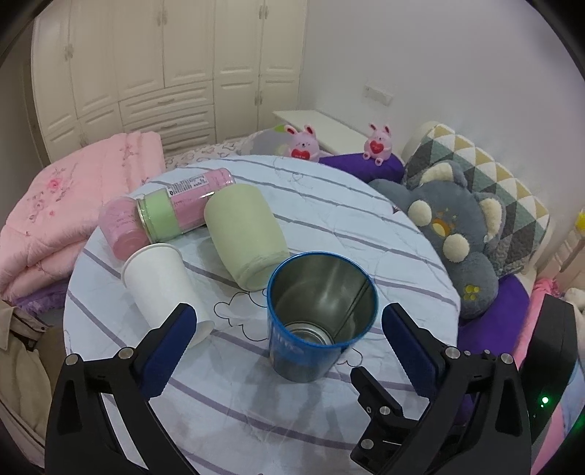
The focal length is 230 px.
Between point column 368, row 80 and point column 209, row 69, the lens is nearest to point column 368, row 80.
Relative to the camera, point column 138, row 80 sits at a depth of 107.9 centimeters.
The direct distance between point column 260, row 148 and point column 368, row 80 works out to 83.0 centimeters.
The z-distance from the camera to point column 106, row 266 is 23.3 centimeters.
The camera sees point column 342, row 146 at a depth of 113.6 centimeters.
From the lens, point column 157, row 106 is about 131.9 centimeters away.
